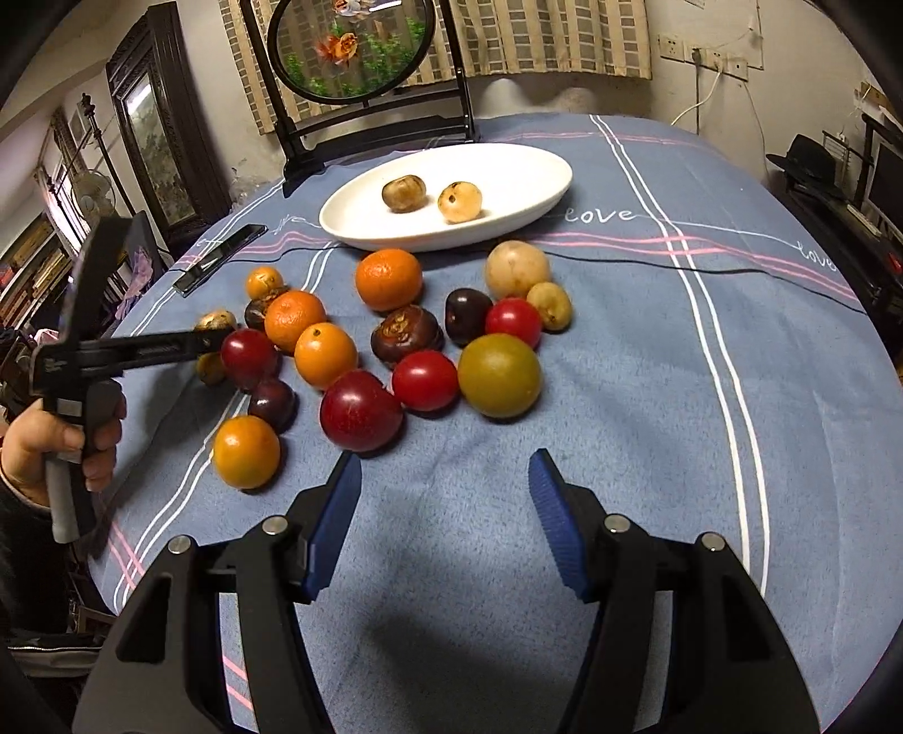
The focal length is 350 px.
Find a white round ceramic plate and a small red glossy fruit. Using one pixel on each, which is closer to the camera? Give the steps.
White round ceramic plate: pixel (522, 182), depth ≈ 32.5 cm
Small red glossy fruit: pixel (424, 378), depth ≈ 16.1 cm
Compare the depths: 16.1 < 32.5
Closer: small red glossy fruit
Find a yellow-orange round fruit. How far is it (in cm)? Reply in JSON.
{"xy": [246, 444], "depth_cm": 14.8}
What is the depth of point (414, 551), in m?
0.129
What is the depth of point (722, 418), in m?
0.134
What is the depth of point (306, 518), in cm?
7.7
